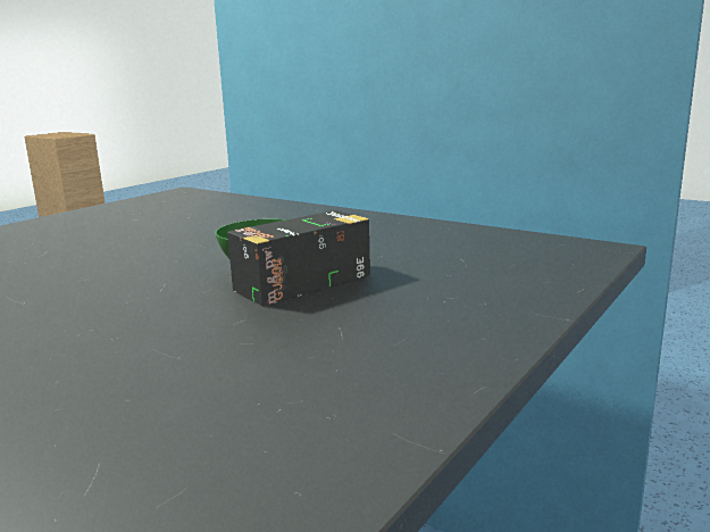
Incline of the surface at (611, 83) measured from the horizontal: 90 deg
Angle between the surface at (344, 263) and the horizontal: 90 deg
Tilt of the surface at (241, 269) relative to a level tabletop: 90 deg
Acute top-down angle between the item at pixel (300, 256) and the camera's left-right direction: 38 deg
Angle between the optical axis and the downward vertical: 72 deg
